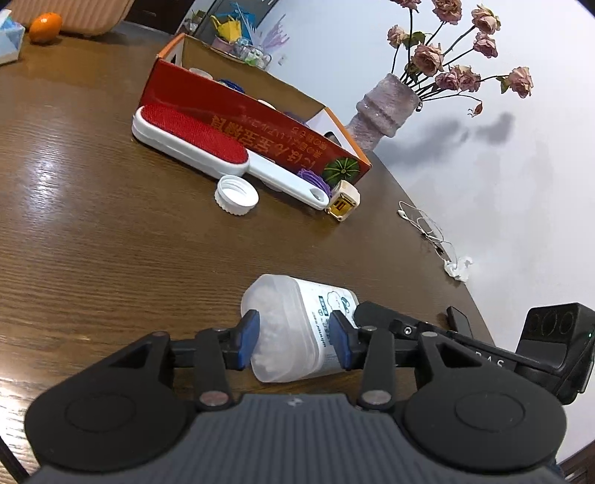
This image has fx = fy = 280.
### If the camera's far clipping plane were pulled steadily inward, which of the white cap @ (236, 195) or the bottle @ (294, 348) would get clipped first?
The white cap

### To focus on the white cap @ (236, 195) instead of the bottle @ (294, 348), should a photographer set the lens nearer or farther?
Farther

